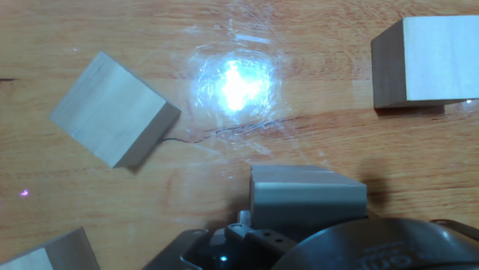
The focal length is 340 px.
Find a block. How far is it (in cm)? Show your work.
Pixel: (112, 112)
Edge pixels: (75, 83), (154, 145)
Apparent size = sqrt((154 - 75)**2 + (145 - 83)**2) = 100 px
Actual size ~ 7.6 cm
Depth = focal length * actual size / apparent size = 340 * 7.6 / 100 = 25.8 cm
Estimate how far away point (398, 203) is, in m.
0.300
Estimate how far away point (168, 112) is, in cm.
26.1
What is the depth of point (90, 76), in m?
0.239
